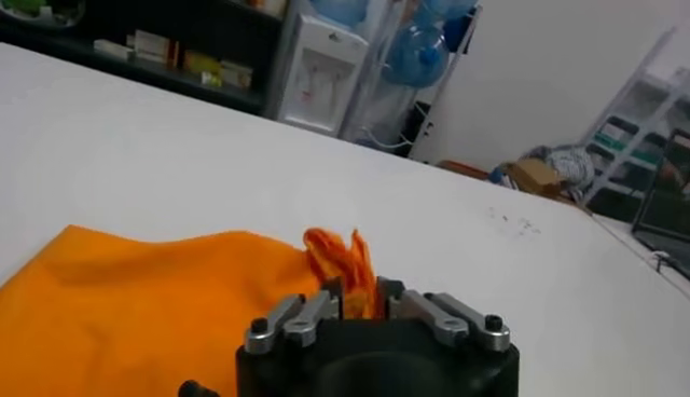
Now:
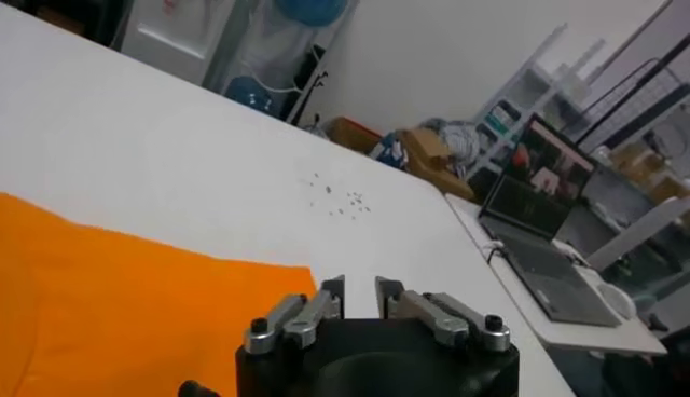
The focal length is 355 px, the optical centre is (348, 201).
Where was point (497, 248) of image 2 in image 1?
[662, 259]
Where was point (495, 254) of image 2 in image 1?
[662, 264]
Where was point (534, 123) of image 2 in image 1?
[676, 137]
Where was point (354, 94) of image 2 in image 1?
[455, 137]
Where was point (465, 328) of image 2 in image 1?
on the gripper
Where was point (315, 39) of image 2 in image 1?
[416, 97]
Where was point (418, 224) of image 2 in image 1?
[582, 241]
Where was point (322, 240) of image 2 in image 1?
[521, 255]
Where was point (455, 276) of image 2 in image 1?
[632, 282]
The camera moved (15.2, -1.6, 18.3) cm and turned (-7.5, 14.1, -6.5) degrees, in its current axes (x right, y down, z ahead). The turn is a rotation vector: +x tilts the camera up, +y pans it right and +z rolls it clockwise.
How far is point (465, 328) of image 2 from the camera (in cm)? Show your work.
Match in image 1: it moves with the camera, so can't triangulate
Depth ≈ 15.7 cm
